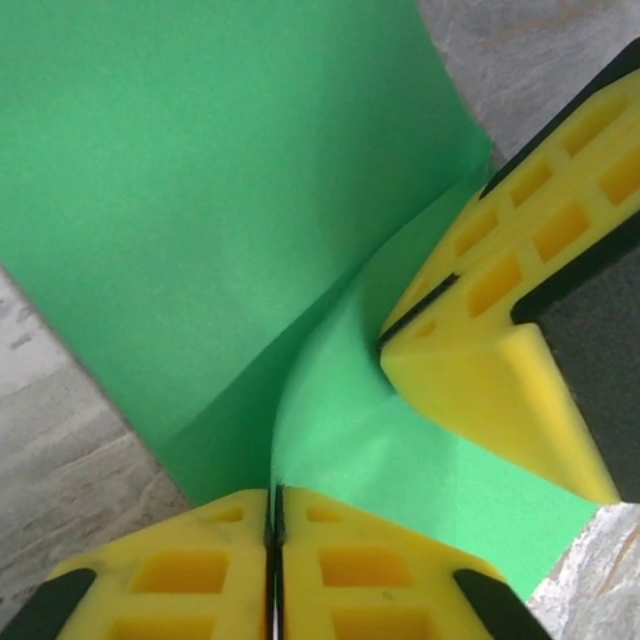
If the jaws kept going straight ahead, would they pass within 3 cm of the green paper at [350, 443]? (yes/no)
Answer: Yes.
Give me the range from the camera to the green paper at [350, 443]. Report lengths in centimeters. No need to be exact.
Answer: 10 cm or so.
